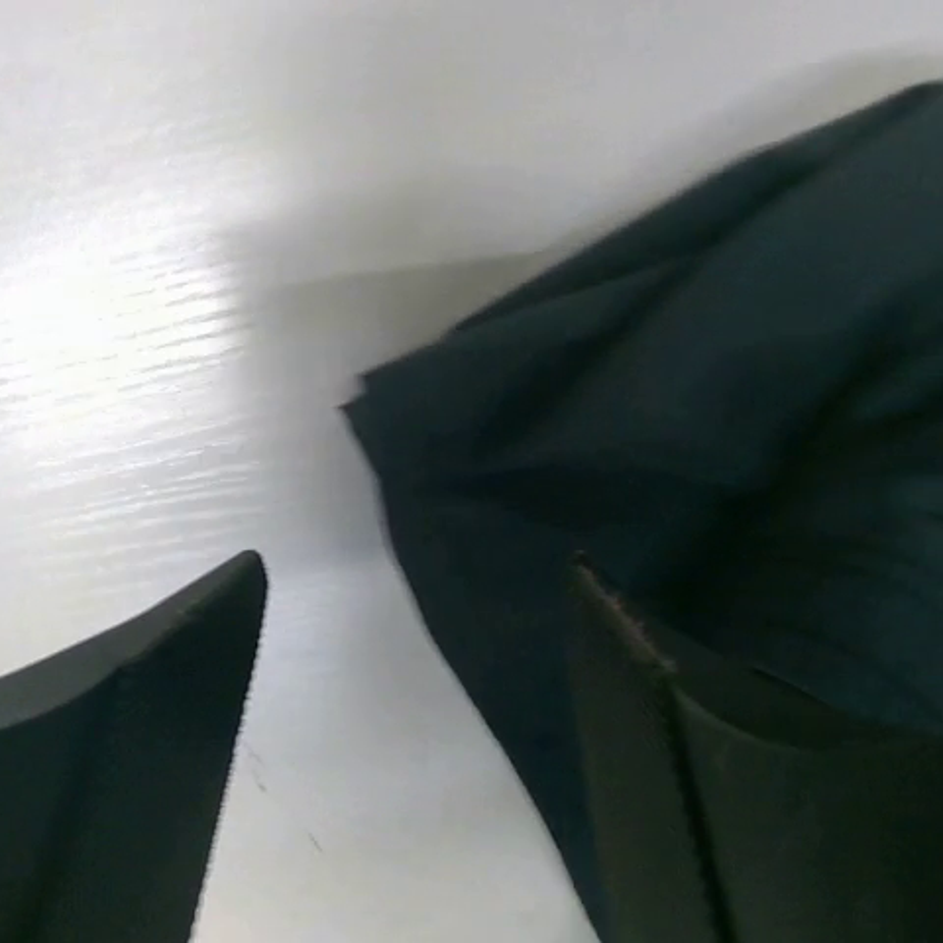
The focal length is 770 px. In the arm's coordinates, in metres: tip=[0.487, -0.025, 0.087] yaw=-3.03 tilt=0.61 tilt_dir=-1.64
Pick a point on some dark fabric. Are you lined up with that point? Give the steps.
Dark fabric: pixel (782, 401)
Spot straight below the gripper: (390, 472)
Error right in the picture ≈ 0.099 m
Error up in the picture ≈ 0.021 m
Picture right, in the arm's axes = (cos(yaw), sin(yaw)) = (cos(-3.03), sin(-3.03)) = (-0.994, -0.111)
Picture up, in the arm's axes = (-sin(yaw), cos(yaw)) = (0.111, -0.994)
Move = error right × picture right + error up × picture up = 0.099 × (-0.994, -0.111) + 0.021 × (0.111, -0.994) = (-0.096, -0.032) m
New position = tip + move = (0.487, -0.025) + (-0.096, -0.032) = (0.391, -0.057) m
Distance to move = √((-0.096)² + (-0.032)²) = 0.101 m
Lined up (within 0.02 m)? 0.101 ≥ 0.02, so no
